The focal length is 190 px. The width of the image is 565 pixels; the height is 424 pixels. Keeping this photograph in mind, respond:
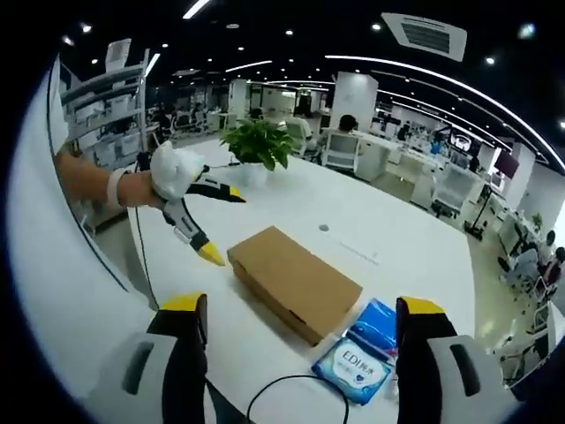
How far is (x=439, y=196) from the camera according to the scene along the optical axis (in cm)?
179.4

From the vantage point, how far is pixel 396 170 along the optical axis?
4.05m

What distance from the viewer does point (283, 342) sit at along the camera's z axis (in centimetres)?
33.7

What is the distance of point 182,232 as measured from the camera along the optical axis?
0.25m

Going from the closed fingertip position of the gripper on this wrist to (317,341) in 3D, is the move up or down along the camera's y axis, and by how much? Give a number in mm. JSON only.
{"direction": "down", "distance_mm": 189}

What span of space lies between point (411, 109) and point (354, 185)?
5.62m

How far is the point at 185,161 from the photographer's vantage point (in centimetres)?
22.2

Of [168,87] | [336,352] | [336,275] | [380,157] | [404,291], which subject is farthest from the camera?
[168,87]

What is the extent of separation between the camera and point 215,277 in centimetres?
45.7

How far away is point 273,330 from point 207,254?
0.774ft

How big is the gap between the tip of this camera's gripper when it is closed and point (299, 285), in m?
0.26

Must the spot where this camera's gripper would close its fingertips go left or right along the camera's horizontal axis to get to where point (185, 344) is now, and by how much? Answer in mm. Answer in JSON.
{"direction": "left", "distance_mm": 59}

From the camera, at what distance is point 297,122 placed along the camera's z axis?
252.2 centimetres

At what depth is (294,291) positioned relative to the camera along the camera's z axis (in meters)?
0.36

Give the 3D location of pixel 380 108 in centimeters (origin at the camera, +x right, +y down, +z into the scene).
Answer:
(278.4, -347.3, 485.3)

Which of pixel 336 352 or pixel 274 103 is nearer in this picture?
pixel 336 352

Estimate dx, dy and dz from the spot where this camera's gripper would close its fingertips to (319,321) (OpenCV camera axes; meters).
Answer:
(0.033, 0.140, 0.176)

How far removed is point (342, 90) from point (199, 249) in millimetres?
5840

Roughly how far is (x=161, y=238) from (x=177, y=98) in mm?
6101

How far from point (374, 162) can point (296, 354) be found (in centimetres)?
332.3

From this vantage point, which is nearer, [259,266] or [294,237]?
[259,266]

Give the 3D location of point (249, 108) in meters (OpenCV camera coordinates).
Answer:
(-1.630, -3.836, 5.746)

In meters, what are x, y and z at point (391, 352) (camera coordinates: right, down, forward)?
(0.202, 0.287, 0.273)

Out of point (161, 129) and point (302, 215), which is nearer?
point (302, 215)

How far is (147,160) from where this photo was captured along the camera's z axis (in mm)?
729

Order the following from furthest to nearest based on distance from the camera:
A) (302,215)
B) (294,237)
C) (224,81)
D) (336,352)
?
1. (224,81)
2. (302,215)
3. (294,237)
4. (336,352)

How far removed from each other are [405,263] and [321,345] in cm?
41.9
